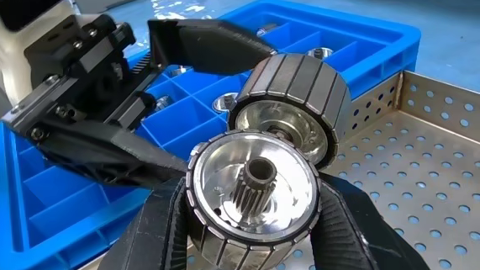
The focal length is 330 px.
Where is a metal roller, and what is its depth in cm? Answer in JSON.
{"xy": [293, 97], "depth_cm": 10.2}
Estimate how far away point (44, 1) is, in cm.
14.2
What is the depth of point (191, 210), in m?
0.084
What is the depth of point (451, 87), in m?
0.247
